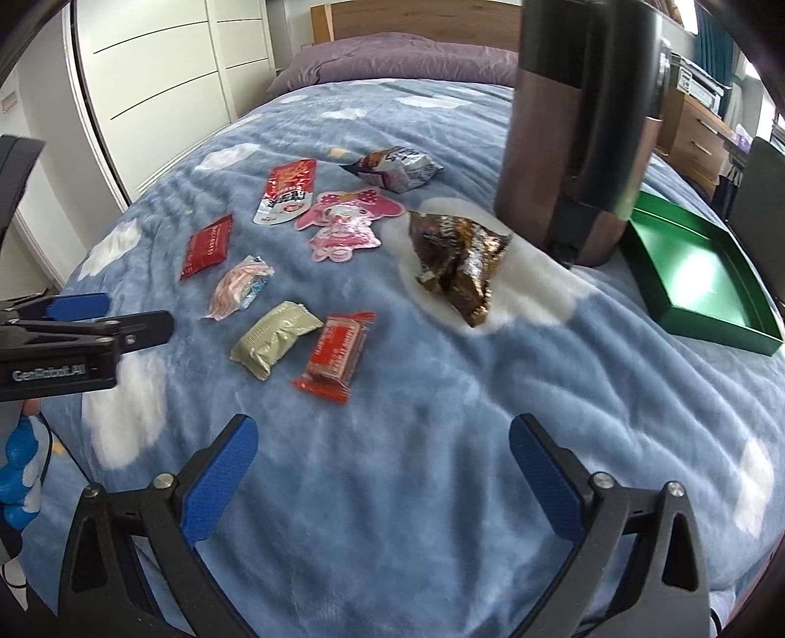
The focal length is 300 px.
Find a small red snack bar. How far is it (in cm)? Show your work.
Location: (331, 364)
Edge pixels: (318, 395), (345, 315)
Span in pixels = sqrt((345 - 318)**2 + (395 - 315)**2) = 84 px
Physical span ~ 5.4 cm
Distance from the camera = focal length * physical span / span in pixels = 300 * 5.4 / 84 = 19.3 cm
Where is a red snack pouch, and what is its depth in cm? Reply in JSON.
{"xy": [208, 247], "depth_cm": 26.1}
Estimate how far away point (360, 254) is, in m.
0.236
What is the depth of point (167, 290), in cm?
24.3
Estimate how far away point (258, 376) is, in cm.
18.5
